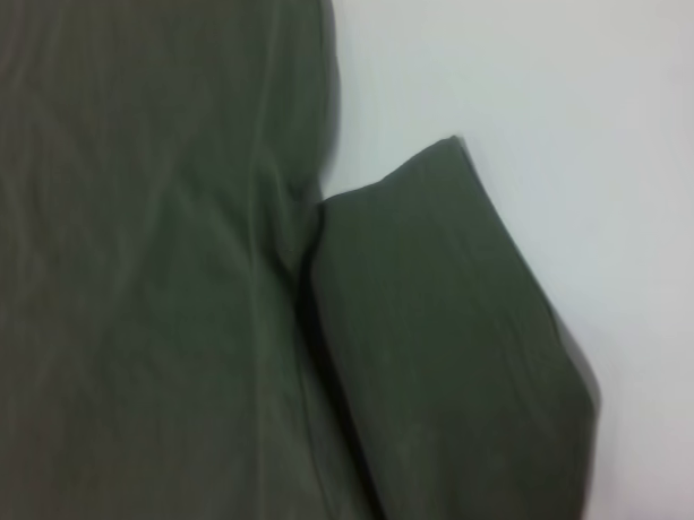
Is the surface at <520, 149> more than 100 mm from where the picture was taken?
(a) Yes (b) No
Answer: (a) Yes
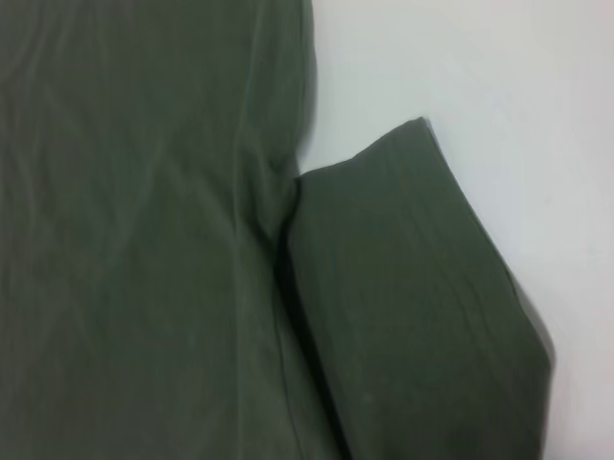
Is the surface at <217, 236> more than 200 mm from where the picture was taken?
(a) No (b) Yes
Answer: (b) Yes
